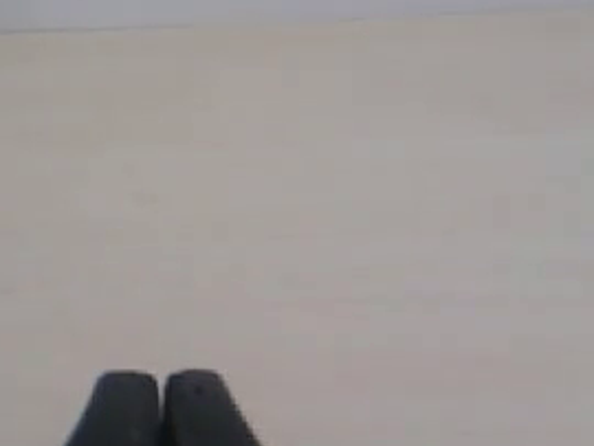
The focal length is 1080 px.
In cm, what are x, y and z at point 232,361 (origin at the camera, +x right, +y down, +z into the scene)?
(-2.5, 5.4, 42.5)

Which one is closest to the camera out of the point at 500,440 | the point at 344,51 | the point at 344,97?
the point at 500,440

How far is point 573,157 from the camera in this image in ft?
1.868

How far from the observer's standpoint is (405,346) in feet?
1.444

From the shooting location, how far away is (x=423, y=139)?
577mm

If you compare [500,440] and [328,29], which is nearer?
[500,440]

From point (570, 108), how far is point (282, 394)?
281 millimetres

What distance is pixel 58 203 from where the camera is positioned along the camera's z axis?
0.510 m

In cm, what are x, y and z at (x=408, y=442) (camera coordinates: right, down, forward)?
(3.8, 7.7, 39.7)

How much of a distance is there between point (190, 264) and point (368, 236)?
0.084 m

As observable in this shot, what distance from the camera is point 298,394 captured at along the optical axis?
1.353 feet

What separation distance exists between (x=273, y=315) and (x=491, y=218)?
126 mm

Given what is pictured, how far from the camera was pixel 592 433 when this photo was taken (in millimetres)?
407

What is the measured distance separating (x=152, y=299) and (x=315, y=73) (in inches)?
9.01

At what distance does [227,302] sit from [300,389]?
2.28 inches

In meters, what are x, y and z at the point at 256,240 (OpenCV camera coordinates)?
(-0.018, 0.008, 0.493)

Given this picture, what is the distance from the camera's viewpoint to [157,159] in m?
0.548

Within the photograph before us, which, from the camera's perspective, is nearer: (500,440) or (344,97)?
(500,440)

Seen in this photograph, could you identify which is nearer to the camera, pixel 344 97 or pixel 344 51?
pixel 344 97

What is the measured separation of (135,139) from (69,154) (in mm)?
37

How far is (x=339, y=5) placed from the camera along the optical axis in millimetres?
693

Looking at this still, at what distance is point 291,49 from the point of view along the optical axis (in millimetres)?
662

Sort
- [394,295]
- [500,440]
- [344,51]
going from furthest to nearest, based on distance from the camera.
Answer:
[344,51], [394,295], [500,440]
